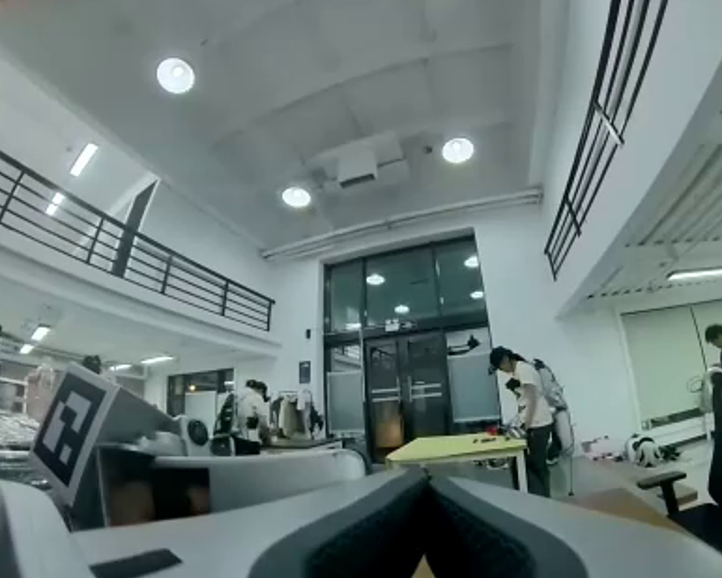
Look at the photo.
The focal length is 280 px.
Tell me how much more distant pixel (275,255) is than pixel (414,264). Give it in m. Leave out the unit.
1.06

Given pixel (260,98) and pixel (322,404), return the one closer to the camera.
pixel (260,98)

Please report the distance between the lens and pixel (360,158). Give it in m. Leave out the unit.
4.72

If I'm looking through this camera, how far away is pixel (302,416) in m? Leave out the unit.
5.21

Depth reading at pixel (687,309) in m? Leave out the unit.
2.87

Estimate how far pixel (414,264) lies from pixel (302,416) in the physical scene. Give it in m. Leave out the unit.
3.75

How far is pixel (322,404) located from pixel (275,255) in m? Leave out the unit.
3.58

